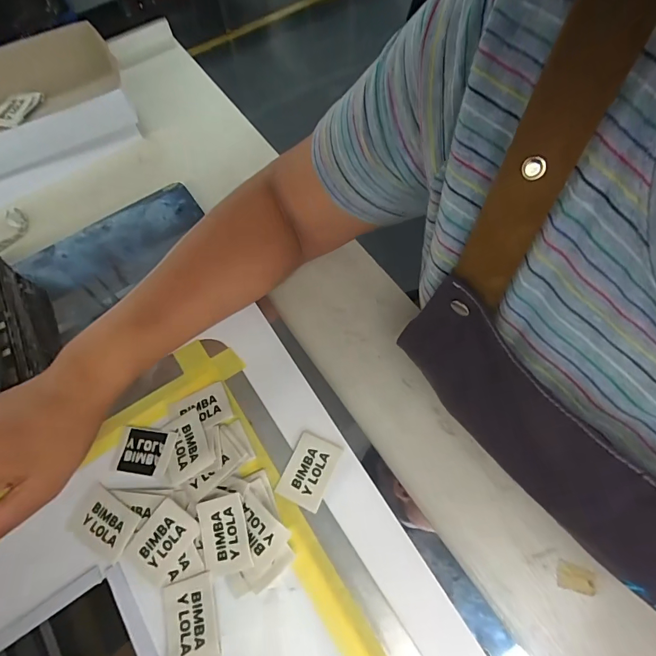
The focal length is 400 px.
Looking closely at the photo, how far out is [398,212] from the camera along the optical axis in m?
0.292

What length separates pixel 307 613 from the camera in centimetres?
26.6

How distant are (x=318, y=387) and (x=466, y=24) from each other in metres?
0.258

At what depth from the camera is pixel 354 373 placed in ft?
1.161

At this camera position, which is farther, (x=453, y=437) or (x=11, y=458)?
(x=453, y=437)

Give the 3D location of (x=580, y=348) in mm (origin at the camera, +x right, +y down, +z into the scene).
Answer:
(131, 11, 207)

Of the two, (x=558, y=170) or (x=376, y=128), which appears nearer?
(x=558, y=170)

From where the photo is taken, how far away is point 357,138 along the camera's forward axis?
10.13 inches

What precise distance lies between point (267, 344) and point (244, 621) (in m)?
0.198

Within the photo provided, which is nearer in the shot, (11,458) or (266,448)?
(11,458)

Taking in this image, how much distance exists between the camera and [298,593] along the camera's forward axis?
271 mm

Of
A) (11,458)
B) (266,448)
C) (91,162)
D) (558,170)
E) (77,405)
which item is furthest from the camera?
(91,162)

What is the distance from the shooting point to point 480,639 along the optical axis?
0.257m

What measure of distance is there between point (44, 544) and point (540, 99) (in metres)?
0.407

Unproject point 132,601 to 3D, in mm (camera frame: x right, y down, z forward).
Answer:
(-132, 184, 270)

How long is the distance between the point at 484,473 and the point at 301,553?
0.500 feet

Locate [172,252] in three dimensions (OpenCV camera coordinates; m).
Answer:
(-0.124, -0.060, 0.319)

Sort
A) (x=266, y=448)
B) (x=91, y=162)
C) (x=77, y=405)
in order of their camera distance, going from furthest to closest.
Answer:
(x=91, y=162)
(x=266, y=448)
(x=77, y=405)

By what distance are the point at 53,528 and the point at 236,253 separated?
0.797 feet

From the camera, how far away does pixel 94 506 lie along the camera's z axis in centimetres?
29.4

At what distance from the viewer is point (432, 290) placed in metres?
0.259

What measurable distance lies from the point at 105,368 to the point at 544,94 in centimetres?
30.1

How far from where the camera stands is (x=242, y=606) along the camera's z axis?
26.3cm
